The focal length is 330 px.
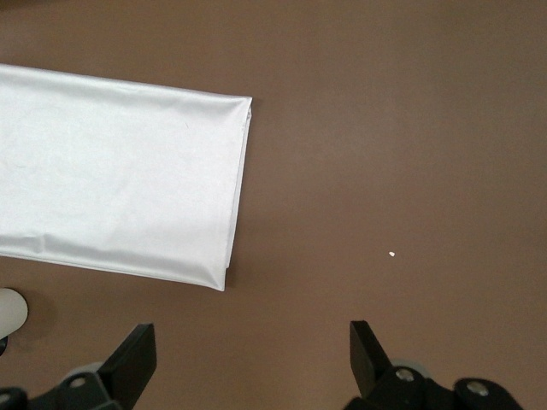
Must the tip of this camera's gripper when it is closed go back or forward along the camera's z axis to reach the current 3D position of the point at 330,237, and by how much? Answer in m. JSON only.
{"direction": "forward", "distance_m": 0.442}

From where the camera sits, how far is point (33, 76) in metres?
0.596

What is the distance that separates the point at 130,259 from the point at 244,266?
0.696ft

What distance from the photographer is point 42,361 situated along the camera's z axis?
2.080 feet

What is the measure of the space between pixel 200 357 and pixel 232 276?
0.170 m

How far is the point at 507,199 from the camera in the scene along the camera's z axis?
0.593m

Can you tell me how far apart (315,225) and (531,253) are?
1.301 feet

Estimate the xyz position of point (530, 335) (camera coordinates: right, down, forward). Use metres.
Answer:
(0.472, 0.239, 0.607)

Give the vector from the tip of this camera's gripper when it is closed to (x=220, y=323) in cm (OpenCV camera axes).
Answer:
(-9.3, 16.0, 45.7)

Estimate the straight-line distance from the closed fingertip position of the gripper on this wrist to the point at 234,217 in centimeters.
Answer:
44.9

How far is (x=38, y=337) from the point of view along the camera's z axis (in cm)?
63.1

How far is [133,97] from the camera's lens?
23.41 inches

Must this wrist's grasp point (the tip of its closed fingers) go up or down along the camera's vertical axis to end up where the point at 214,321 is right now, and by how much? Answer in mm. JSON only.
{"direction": "down", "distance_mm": 157}

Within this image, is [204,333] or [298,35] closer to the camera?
[298,35]

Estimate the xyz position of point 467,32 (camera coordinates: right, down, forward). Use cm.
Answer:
(33.8, -30.7, 57.5)

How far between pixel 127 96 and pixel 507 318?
2.644 feet

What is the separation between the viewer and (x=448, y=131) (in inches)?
23.15

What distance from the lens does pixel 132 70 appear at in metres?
0.594

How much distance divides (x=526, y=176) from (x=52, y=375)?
0.963 meters

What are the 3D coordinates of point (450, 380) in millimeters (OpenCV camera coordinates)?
(329, 328, 615)

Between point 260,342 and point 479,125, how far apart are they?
56.2 centimetres

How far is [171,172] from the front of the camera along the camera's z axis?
0.603m

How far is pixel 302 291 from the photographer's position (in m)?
0.613
